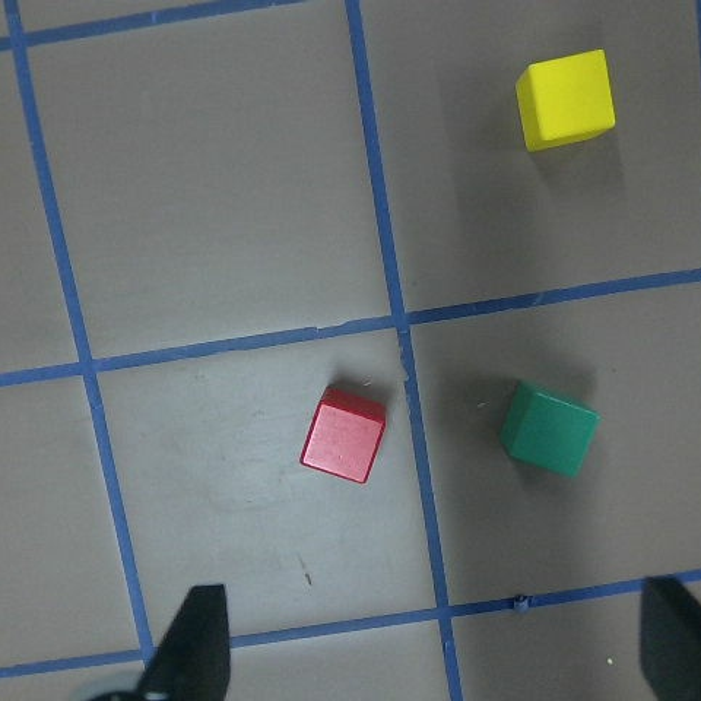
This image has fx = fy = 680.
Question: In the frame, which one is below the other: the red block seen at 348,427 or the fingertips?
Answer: The fingertips appear below the red block seen at 348,427 in the frame.

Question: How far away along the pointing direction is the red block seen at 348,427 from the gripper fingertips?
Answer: 30.8 centimeters more.

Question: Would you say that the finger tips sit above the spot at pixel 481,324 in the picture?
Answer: No.

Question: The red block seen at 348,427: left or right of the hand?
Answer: Easy: left.

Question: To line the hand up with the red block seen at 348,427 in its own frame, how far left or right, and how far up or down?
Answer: You'd move 3.4 centimeters left and 2.9 centimeters down.

